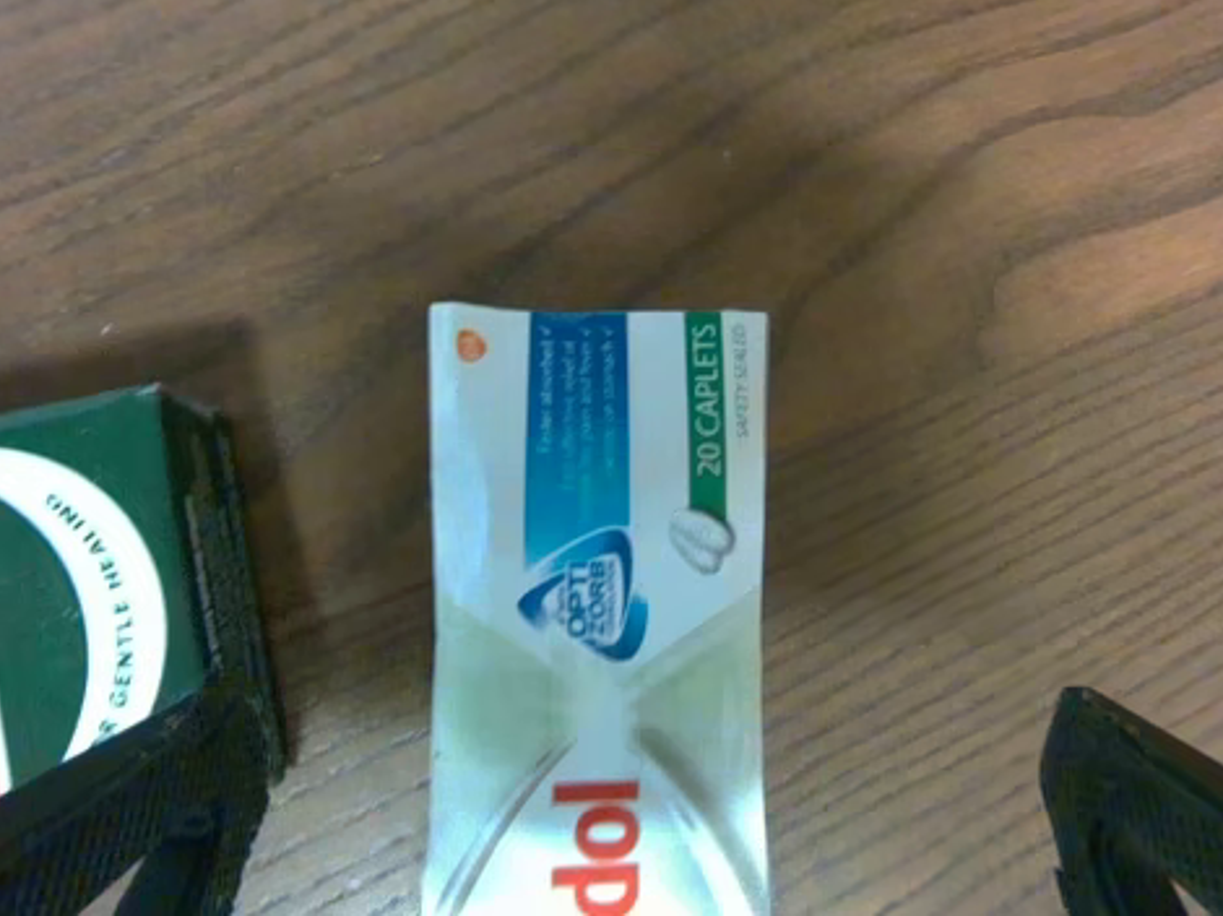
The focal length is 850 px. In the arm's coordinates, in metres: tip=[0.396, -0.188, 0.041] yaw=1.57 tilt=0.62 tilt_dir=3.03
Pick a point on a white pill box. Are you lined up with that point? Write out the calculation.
White pill box: at (597, 552)
Going straight down, the gripper lands at: (641, 728)
Gap right in the picture: about -0.006 m
Gap up in the picture: about 0.024 m
Picture right, in the arm's axes = (cos(yaw), sin(yaw)) = (cos(1.57), sin(1.57)) = (0.001, 1.000)
Picture up, in the arm's axes = (-sin(yaw), cos(yaw)) = (-1.000, 0.001)
Move = gap right * picture right + gap up * picture up = -0.006 * (0.001, 1.000) + 0.024 * (-1.000, 0.001) = (-0.024, -0.006) m
Target = tip + move = (0.396, -0.188) + (-0.024, -0.006) = (0.372, -0.194) m
Distance to move = sqrt((-0.024)^2 + (-0.006)^2) = 0.025 m
Lined up (within 0.02 m)? 0.025 >= 0.02, so no
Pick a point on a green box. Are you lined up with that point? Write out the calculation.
Green box: at (9, 628)
Going straight down, the gripper lands at: (641, 728)
Gap right in the picture: about -0.087 m
Gap up in the picture: about 0.013 m
Picture right, in the arm's axes = (cos(yaw), sin(yaw)) = (cos(1.57), sin(1.57)) = (0.001, 1.000)
Picture up, in the arm's axes = (-sin(yaw), cos(yaw)) = (-1.000, 0.001)
Move = gap right * picture right + gap up * picture up = -0.087 * (0.001, 1.000) + 0.013 * (-1.000, 0.001) = (-0.013, -0.087) m
Target = tip + move = (0.396, -0.188) + (-0.013, -0.087) = (0.383, -0.275) m
Distance to move = sqrt((-0.013)^2 + (-0.087)^2) = 0.088 m
Lined up (within 0.02 m)? 0.088 >= 0.02, so no
